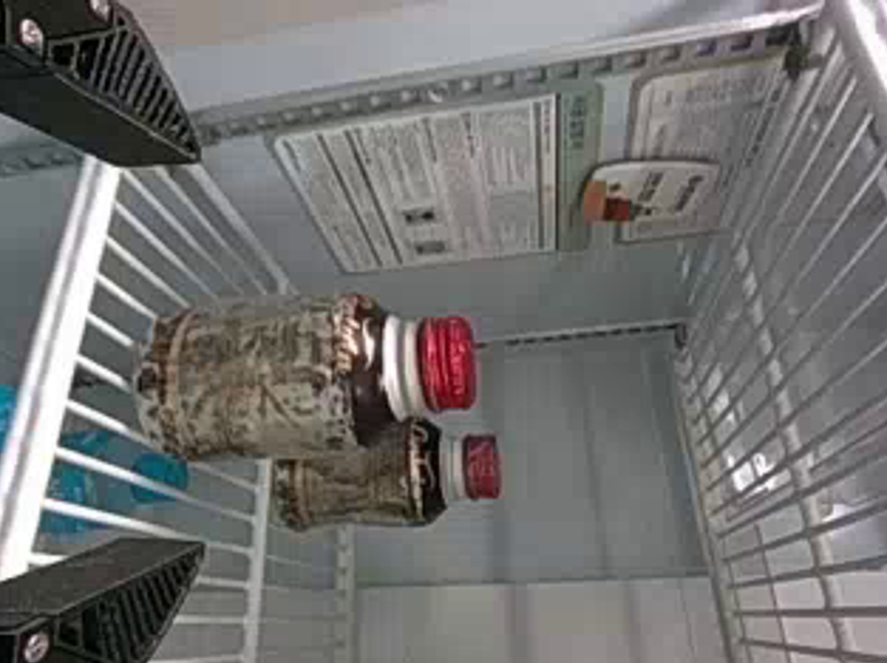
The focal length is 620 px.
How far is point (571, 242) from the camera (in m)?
0.387
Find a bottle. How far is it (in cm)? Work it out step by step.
Pixel: (423, 468)
Endpoints: (275, 476), (496, 471)
Apparent span = √((496 - 275)² + (476 - 471)²) = 221 px
Actual span ≈ 12.5 cm
Distance = focal length · actual span / apparent span = 620 · 12.5 / 221 = 35.1 cm
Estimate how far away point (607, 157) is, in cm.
31.8
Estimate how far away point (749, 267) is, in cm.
33.2
